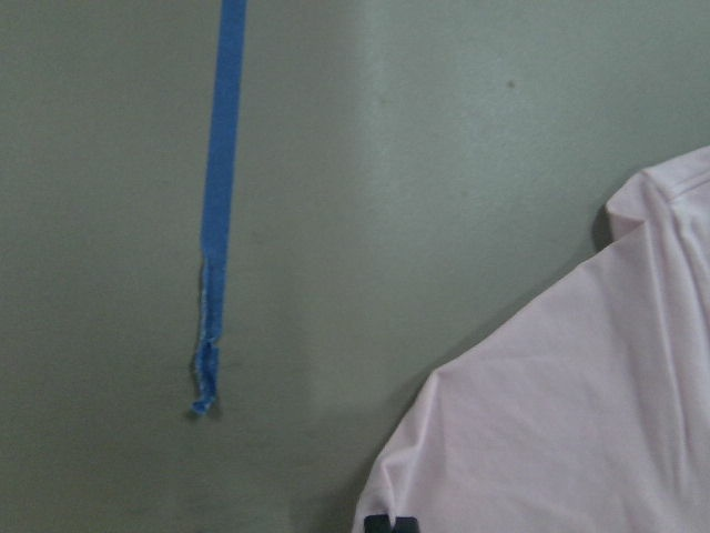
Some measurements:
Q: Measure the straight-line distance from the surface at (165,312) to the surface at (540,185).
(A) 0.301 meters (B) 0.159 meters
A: B
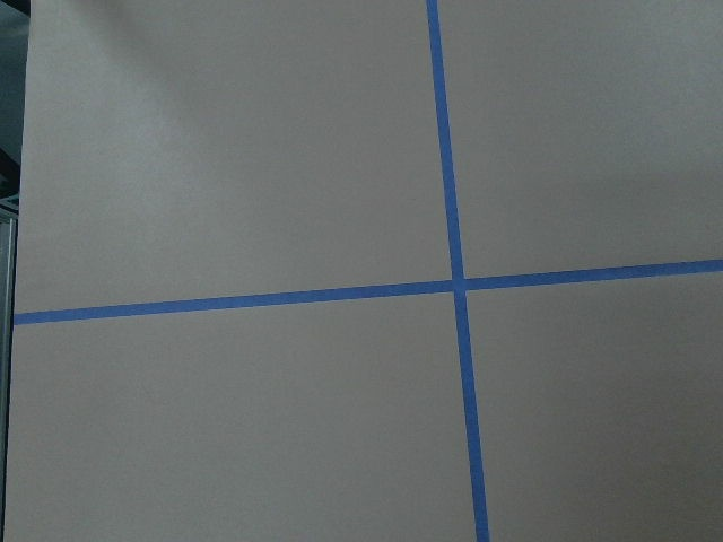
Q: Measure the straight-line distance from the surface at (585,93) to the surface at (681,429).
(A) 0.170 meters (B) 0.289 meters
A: B
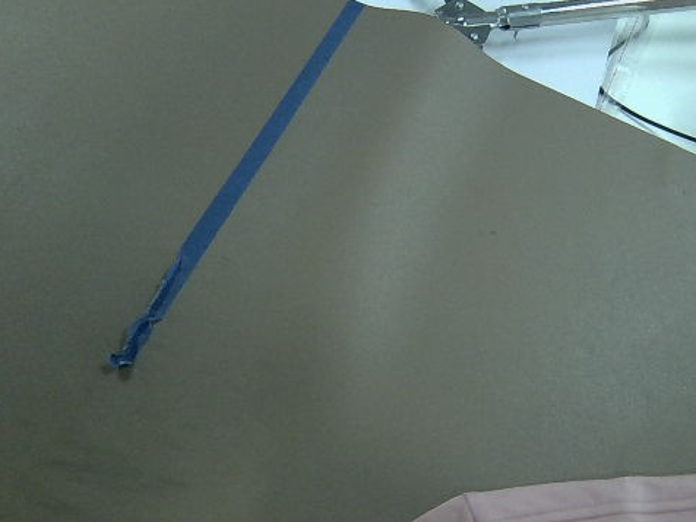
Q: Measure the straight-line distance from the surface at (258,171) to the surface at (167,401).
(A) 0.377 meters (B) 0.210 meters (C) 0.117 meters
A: C
